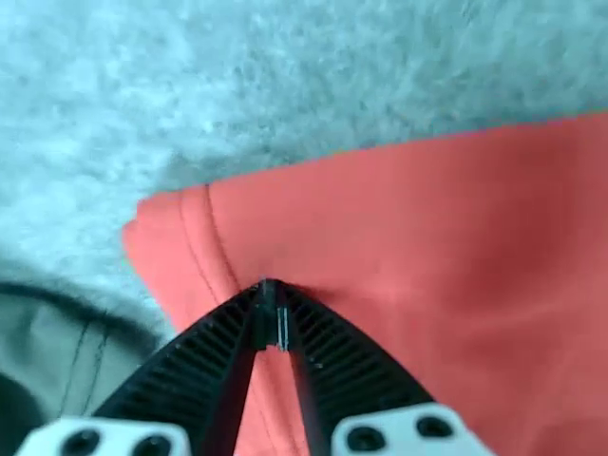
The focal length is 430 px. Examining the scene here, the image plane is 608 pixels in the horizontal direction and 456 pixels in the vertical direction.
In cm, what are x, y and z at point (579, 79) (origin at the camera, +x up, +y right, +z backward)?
(3.4, 6.9, -10.4)

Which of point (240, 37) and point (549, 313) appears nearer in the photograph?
point (240, 37)

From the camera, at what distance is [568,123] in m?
0.104

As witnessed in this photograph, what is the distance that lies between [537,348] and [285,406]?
77mm

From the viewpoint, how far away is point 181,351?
0.098 metres

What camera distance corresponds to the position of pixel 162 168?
11.4 centimetres

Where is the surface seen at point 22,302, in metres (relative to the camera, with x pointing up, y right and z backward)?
(-0.023, -0.079, -0.127)

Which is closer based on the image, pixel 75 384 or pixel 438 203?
pixel 438 203

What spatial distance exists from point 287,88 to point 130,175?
47 mm

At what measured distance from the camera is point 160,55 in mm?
101

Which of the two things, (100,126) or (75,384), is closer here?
(100,126)

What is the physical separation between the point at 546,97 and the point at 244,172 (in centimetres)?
7.7

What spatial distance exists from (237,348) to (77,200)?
2.34 inches

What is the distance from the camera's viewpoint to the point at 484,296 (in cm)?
12.1

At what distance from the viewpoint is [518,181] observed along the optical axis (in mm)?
108

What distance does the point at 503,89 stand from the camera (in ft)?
0.344

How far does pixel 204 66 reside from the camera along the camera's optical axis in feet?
0.335

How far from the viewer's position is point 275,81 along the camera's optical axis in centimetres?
10.4

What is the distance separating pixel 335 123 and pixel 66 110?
0.067 meters

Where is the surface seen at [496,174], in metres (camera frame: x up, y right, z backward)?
(0.012, 0.051, -0.108)

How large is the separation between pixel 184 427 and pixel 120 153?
0.226ft
